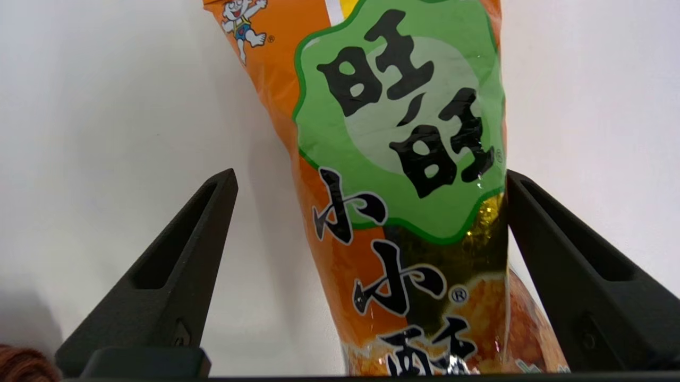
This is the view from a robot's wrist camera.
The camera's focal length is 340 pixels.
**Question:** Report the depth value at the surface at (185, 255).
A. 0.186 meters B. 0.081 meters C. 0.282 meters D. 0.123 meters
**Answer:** B

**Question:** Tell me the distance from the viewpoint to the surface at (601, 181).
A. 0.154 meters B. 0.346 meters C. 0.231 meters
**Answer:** A

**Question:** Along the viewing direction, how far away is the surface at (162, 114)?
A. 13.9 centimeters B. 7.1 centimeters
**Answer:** A

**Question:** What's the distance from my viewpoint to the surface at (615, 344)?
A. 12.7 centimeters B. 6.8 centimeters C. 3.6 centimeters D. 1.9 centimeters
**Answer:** B

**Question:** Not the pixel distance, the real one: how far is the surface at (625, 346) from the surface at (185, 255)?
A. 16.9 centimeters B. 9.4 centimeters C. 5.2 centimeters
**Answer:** B

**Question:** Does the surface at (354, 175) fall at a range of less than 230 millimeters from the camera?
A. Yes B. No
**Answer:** A

